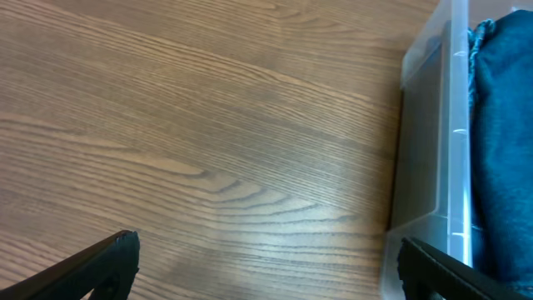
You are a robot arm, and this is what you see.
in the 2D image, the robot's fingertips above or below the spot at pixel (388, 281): above
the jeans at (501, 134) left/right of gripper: right
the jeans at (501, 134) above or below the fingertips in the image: above
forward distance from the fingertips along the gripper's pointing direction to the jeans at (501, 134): 14.0 cm
